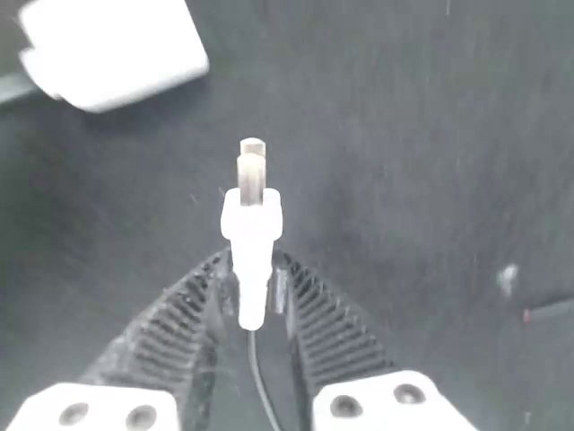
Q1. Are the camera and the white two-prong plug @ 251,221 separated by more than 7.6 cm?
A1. Yes.

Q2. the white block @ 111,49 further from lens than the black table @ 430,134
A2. No.

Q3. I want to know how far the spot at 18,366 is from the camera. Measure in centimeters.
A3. Approx. 16.0 cm.

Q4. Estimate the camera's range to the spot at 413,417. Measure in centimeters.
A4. Approx. 7.0 cm.

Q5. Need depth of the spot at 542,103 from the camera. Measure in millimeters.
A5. Approx. 165 mm.

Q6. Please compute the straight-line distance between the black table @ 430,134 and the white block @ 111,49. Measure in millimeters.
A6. Approx. 119 mm.

